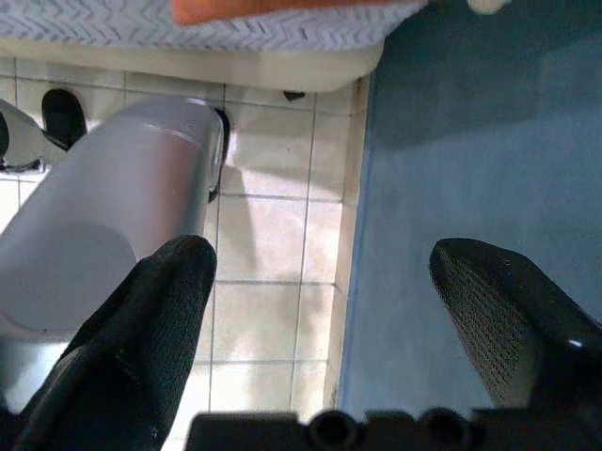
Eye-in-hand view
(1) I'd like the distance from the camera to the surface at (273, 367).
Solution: In camera coordinates, the surface at (273, 367) has a depth of 84.6 centimeters.
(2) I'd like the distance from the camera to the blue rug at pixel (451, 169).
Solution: In camera coordinates, the blue rug at pixel (451, 169) has a depth of 46.9 centimeters.
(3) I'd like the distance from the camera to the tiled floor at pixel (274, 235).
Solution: In camera coordinates, the tiled floor at pixel (274, 235) has a depth of 78.0 centimeters.
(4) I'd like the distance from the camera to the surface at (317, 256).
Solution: In camera coordinates, the surface at (317, 256) has a depth of 81.5 centimeters.
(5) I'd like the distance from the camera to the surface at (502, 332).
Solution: In camera coordinates, the surface at (502, 332) has a depth of 7.3 centimeters.
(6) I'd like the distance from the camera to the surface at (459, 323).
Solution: In camera coordinates, the surface at (459, 323) has a depth of 9.2 centimeters.
